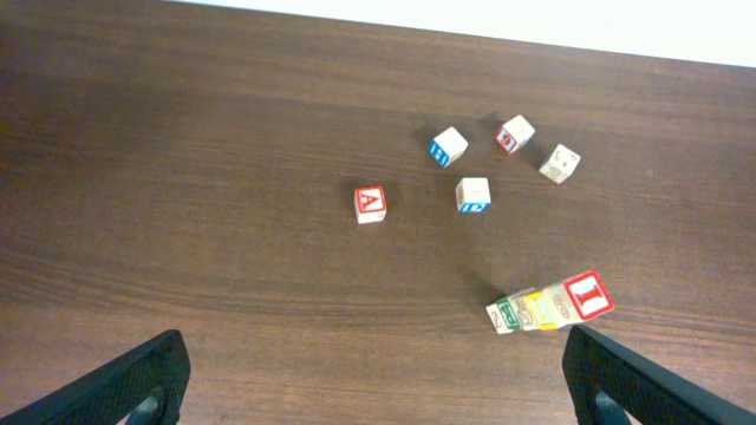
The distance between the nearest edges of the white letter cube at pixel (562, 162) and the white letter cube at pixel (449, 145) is 10.0cm.
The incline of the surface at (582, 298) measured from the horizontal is 2°.
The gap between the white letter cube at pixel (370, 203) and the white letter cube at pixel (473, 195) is 8.8cm.
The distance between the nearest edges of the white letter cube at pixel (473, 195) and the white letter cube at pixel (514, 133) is 7.0cm.
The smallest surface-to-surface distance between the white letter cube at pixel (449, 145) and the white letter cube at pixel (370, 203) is 8.7cm.
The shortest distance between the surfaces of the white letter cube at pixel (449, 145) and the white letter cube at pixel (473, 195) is 2.8cm.
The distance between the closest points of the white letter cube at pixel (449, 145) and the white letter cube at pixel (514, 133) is 5.4cm.
